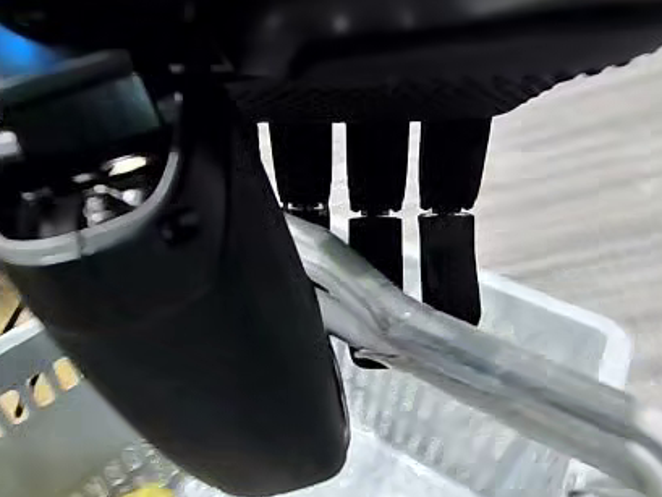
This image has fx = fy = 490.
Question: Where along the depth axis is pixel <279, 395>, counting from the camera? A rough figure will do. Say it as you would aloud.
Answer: eight centimetres

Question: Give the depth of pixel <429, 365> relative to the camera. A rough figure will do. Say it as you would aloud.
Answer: twelve centimetres

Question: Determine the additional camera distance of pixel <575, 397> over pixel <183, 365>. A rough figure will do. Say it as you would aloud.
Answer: five centimetres

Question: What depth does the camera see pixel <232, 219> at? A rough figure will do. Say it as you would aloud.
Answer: six centimetres

